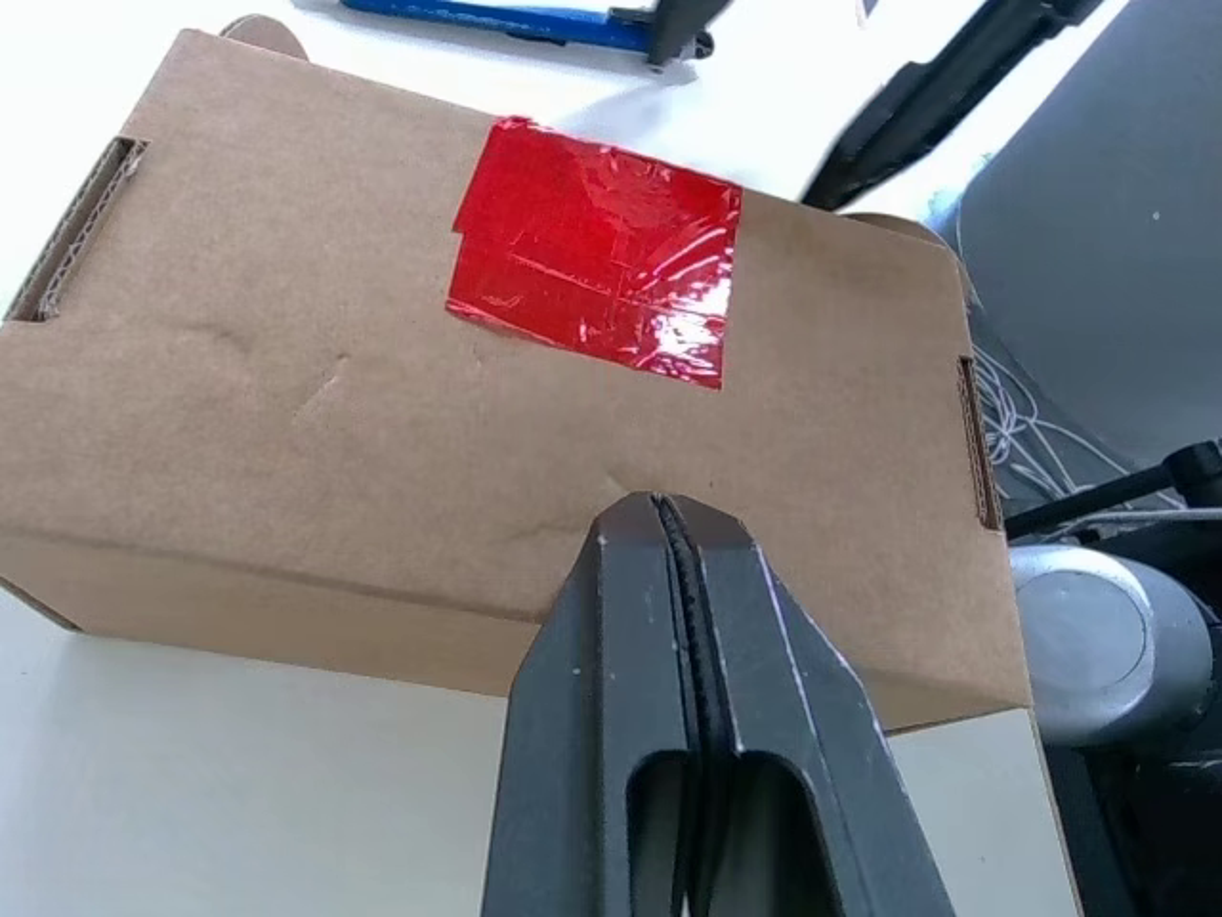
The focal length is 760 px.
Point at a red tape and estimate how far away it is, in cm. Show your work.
Position in the image: (596, 253)
Endpoints: (460, 208), (727, 290)
Span in pixels = sqrt((727 - 460)^2 + (290 - 208)^2) = 279 px
Actual span ≈ 4.6 cm
Distance = focal length * actual span / span in pixels = 760 * 4.6 / 279 = 12.5 cm
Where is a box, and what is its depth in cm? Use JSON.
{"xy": [270, 457], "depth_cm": 9.8}
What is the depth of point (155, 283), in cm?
10.5
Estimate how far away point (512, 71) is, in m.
0.223
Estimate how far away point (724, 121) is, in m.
0.230
